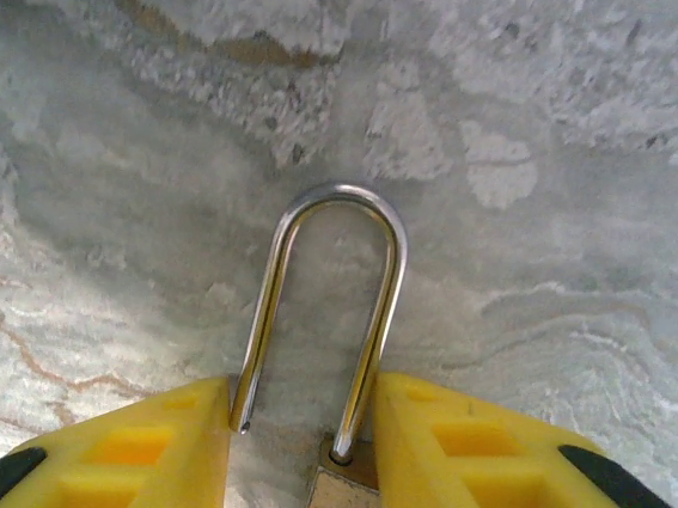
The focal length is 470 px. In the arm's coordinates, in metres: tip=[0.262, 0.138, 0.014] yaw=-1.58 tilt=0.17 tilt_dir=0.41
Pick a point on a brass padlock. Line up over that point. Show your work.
Brass padlock: pixel (337, 491)
Where the gripper would land: (303, 389)
Offset right in the image ≈ 0.007 m
Offset up in the image ≈ -0.023 m
Image right, in the arm's axes = (cos(yaw), sin(yaw)) = (cos(-1.58), sin(-1.58)) = (-0.009, -1.000)
Image up, in the arm's axes = (-sin(yaw), cos(yaw)) = (1.000, -0.009)
Move = offset right · image right + offset up · image up = 0.007 · (-0.009, -1.000) + (-0.023) · (1.000, -0.009) = (-0.023, -0.007) m
New position = tip + move = (0.262, 0.138) + (-0.023, -0.007) = (0.239, 0.131) m
Distance to move = √((-0.023)² + (-0.007)²) = 0.024 m
Already lined up (within 0.02 m)? 0.024 ≥ 0.02, so no
